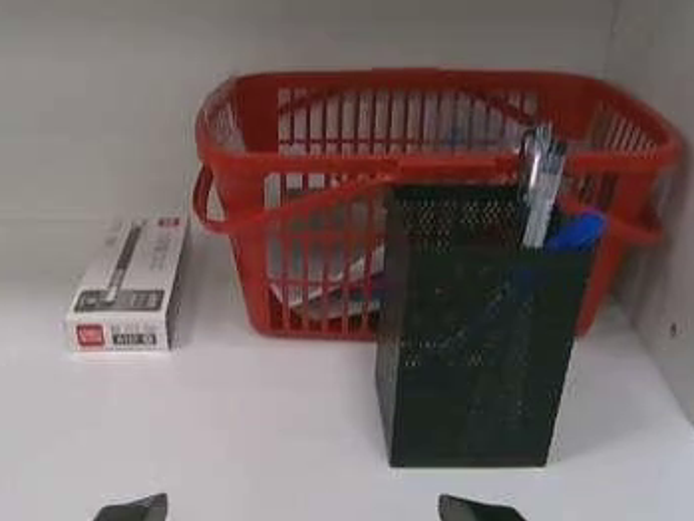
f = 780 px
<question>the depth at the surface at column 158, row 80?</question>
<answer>Around 543 millimeters.</answer>
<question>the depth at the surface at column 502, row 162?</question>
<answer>Around 378 millimeters.</answer>
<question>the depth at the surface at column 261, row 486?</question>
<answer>Around 337 millimeters.</answer>
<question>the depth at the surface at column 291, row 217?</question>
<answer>Around 388 millimeters.</answer>
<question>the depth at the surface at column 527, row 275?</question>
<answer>Around 312 millimeters.</answer>
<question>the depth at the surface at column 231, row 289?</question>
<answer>Around 498 millimeters.</answer>
